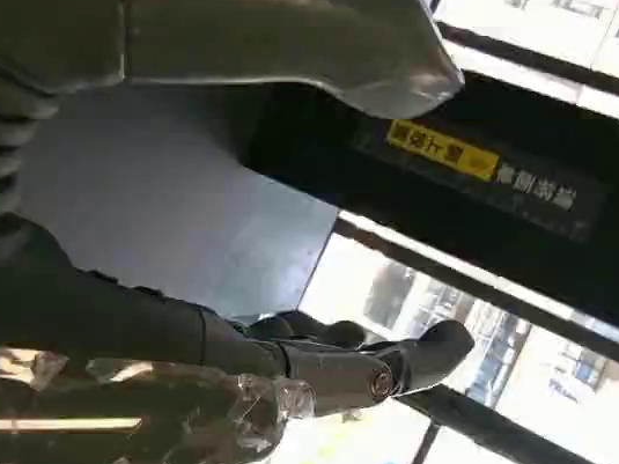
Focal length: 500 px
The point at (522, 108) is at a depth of 386mm.
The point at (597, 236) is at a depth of 360mm.
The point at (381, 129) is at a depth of 427mm.
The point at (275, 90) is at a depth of 463mm.
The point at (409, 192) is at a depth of 415mm.
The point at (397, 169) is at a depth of 419mm.
